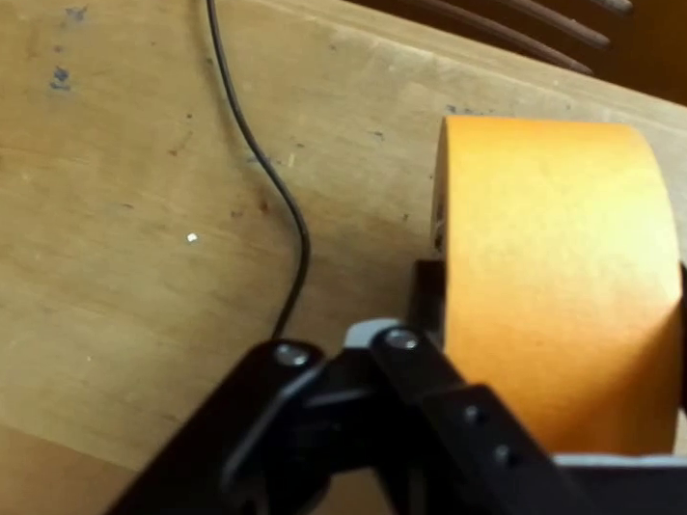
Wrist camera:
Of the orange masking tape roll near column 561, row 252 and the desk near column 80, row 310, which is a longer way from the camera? desk
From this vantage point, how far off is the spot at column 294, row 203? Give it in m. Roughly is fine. 0.26
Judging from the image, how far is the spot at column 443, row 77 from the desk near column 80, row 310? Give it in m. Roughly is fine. 0.16
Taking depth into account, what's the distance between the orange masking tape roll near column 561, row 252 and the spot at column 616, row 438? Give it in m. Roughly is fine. 0.04
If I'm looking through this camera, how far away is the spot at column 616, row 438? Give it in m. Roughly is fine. 0.14
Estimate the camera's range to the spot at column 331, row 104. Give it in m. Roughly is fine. 0.27
